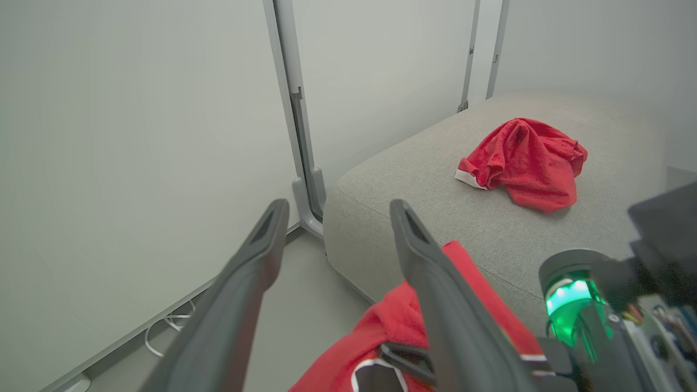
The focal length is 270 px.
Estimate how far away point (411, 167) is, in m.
0.57
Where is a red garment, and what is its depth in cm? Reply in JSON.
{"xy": [529, 158], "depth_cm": 41.8}
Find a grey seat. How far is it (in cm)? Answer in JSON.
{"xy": [509, 234], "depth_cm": 38.7}
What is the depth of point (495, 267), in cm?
36.4
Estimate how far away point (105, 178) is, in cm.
48.8
